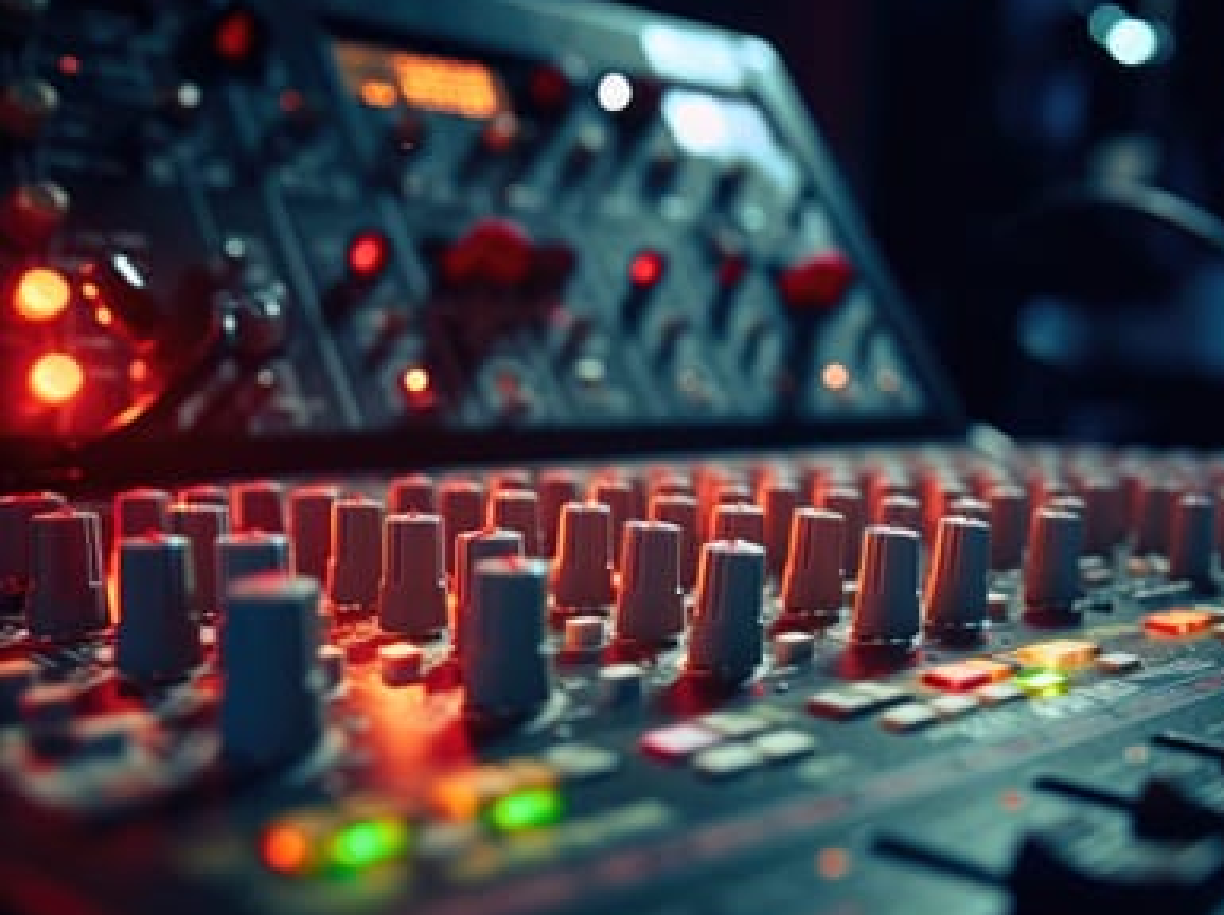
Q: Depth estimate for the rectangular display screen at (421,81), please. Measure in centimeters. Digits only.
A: 51.2
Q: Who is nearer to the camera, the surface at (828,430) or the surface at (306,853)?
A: surface at (306,853)
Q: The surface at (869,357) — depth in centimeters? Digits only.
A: 56.4
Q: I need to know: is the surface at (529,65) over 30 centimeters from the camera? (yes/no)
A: Yes
